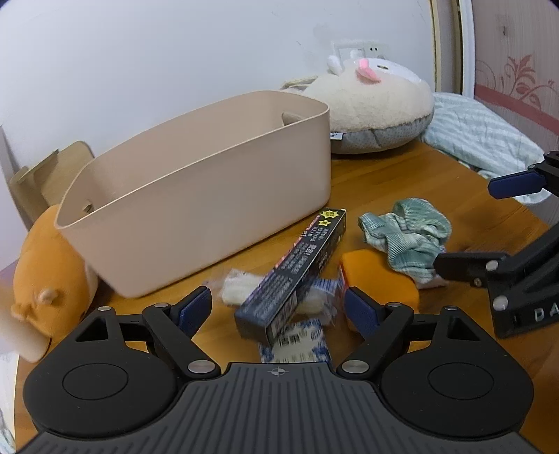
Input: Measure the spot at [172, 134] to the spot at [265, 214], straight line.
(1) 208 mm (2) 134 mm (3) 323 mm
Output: (1)
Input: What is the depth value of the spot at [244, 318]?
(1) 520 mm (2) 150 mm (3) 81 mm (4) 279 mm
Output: (2)
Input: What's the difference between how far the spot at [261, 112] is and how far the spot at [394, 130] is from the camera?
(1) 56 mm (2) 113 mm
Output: (1)
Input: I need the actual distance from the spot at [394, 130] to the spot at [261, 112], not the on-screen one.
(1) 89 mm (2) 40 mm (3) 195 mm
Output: (3)
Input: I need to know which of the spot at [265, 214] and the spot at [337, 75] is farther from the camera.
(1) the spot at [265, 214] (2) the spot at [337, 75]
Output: (2)
